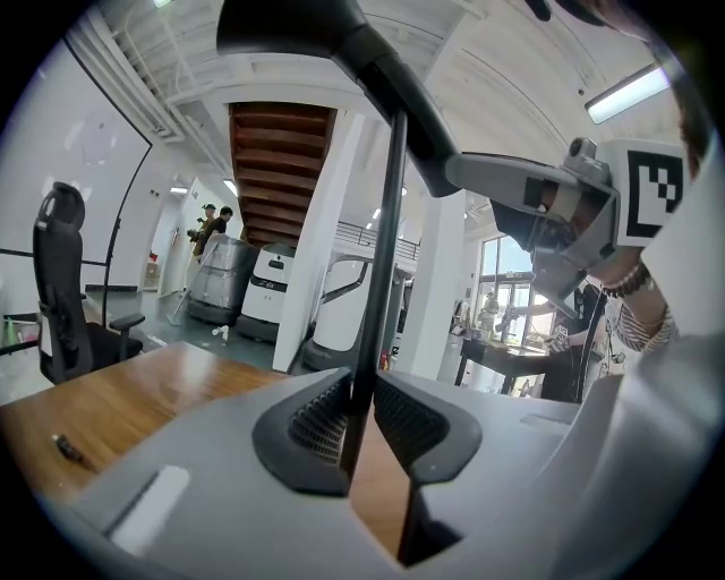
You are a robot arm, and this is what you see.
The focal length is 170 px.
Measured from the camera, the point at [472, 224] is seven hundred four centimetres away.
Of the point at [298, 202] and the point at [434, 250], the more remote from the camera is the point at [298, 202].
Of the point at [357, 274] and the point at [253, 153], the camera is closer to the point at [357, 274].
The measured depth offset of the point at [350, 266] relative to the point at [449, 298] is thirty-nine centimetres.
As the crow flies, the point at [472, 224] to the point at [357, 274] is eight hundred twenty-three centimetres.
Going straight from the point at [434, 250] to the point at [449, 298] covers thirty-three centimetres.
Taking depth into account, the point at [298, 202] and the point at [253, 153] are ninety-two centimetres apart.
